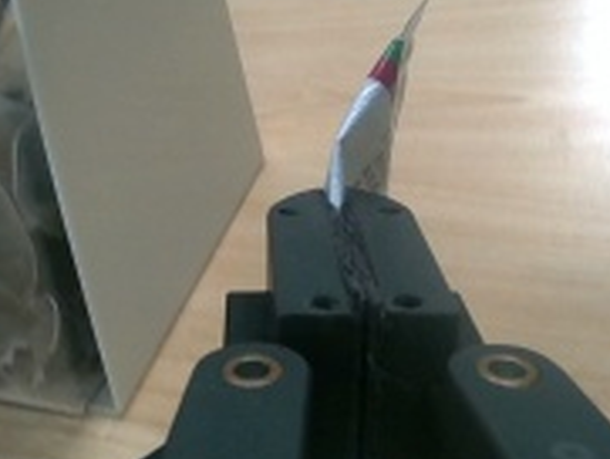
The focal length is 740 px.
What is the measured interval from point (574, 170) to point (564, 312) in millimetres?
67

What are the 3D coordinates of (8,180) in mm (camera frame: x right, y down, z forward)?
(-78, -13, 189)

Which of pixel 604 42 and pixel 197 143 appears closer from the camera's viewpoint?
pixel 197 143

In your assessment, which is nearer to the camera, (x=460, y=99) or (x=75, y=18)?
(x=75, y=18)

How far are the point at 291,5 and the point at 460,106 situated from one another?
0.146 metres

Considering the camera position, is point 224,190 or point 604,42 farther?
point 604,42

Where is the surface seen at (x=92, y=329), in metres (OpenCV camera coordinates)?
(-0.062, 0.029, 0.213)

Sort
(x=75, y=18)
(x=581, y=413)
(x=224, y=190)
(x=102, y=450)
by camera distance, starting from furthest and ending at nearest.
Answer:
(x=224, y=190) > (x=102, y=450) > (x=75, y=18) > (x=581, y=413)

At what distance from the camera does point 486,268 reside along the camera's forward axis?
241 mm

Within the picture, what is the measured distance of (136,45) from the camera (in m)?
0.209

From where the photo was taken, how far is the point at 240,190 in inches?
11.20

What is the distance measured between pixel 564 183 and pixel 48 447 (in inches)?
7.60

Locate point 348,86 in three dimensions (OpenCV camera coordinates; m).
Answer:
(0.020, -0.066, 0.336)

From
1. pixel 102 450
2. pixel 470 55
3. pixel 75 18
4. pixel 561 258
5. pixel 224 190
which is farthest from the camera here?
pixel 470 55

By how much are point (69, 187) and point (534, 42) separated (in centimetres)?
23.6

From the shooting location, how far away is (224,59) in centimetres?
26.2

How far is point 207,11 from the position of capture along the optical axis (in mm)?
247

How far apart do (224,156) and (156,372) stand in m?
0.082

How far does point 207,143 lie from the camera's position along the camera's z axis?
0.254m

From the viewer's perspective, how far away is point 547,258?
0.240 metres

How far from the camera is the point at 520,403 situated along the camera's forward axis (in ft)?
0.212

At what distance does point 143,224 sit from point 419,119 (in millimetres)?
137

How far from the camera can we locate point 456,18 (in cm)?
36.5
